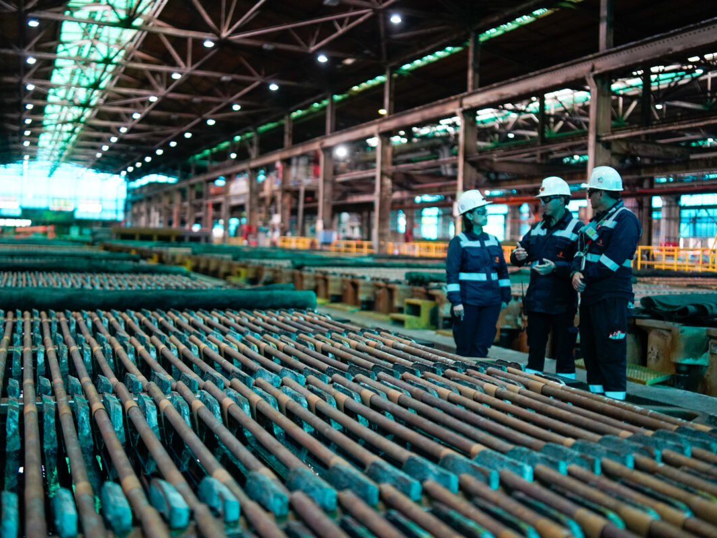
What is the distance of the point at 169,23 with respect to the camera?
64.1 ft

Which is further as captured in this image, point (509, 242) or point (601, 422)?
point (509, 242)

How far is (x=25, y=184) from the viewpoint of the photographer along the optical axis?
61789 mm

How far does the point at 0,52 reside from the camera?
2029 centimetres

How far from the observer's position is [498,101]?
16.8m

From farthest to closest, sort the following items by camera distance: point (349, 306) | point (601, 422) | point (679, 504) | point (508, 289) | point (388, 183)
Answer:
point (388, 183)
point (349, 306)
point (508, 289)
point (601, 422)
point (679, 504)

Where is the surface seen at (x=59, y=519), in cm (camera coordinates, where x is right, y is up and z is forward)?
(-62, -52, 131)

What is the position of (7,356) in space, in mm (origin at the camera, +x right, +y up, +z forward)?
(-1682, -418, 3057)

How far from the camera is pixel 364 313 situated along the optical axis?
9.30m

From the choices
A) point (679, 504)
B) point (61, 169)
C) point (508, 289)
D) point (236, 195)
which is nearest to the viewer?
point (679, 504)

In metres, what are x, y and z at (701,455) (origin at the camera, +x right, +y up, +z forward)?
(0.97, -0.53, 1.77)

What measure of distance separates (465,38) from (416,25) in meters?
1.58

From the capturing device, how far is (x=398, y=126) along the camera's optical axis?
21.0 metres

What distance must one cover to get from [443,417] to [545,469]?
48 centimetres

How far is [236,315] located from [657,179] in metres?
26.2

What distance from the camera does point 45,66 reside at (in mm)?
24648

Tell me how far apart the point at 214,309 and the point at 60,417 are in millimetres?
3016

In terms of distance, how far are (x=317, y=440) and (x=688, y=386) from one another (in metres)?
4.01

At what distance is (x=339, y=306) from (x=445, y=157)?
59.5 feet

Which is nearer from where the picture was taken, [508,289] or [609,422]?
[609,422]

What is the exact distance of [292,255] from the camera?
14929 millimetres

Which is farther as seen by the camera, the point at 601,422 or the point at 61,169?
the point at 61,169

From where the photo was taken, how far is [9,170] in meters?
59.7
